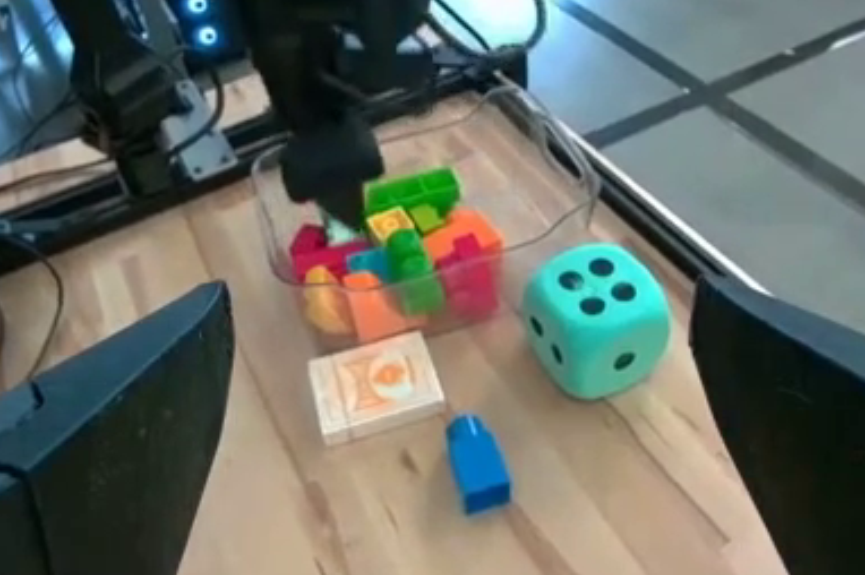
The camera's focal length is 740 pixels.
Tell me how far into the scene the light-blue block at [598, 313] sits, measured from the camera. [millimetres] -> about 506 millimetres
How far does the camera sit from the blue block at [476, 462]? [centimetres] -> about 48.0 centimetres
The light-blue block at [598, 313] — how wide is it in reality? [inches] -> about 4.0 inches
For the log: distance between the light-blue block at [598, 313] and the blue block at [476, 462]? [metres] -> about 0.130 metres
